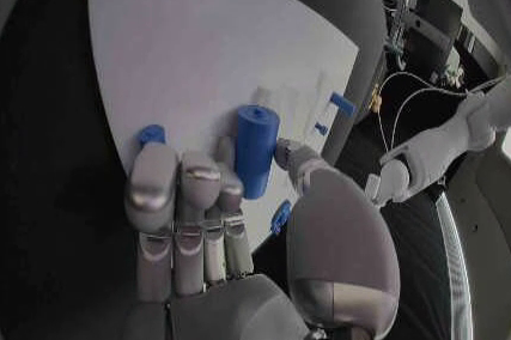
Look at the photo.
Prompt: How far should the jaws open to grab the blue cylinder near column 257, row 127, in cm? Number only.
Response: 3.0

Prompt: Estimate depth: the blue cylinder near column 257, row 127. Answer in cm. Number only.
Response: 11.3

